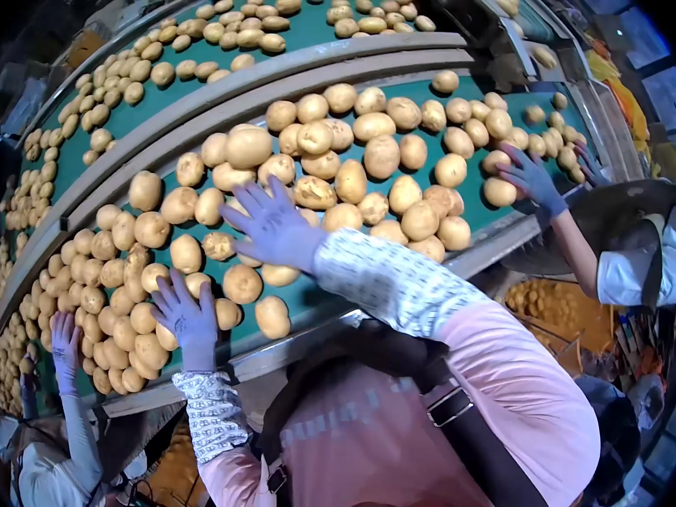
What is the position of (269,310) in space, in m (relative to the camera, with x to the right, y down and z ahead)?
(-0.115, 0.096, 0.422)

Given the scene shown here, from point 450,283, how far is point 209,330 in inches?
13.47

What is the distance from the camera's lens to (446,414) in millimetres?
161

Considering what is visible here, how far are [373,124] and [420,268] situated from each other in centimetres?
30.8

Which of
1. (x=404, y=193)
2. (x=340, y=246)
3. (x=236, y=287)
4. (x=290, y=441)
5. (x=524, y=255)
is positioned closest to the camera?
(x=290, y=441)

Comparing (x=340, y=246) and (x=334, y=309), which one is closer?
(x=340, y=246)

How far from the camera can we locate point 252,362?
15.69 inches

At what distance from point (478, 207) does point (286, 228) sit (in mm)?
419

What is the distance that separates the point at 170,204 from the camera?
1.267 ft

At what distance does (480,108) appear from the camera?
0.455 metres

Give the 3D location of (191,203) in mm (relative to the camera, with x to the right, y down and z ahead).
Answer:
(-256, -90, 398)

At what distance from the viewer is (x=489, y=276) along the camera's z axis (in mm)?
1280

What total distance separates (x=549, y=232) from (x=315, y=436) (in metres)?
0.761

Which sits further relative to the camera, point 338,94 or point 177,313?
point 338,94

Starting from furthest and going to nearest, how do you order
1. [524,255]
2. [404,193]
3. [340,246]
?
1. [524,255]
2. [404,193]
3. [340,246]

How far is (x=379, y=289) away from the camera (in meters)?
0.289

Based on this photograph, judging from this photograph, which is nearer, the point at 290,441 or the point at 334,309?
the point at 290,441

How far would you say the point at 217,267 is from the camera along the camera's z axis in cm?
44.7

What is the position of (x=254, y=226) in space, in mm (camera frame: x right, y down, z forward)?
(-126, -41, 377)

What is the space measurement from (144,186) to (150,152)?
0.225 feet

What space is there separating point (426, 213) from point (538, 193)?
0.290m

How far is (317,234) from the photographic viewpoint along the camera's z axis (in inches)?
13.46

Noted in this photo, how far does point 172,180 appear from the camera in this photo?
1.419 feet
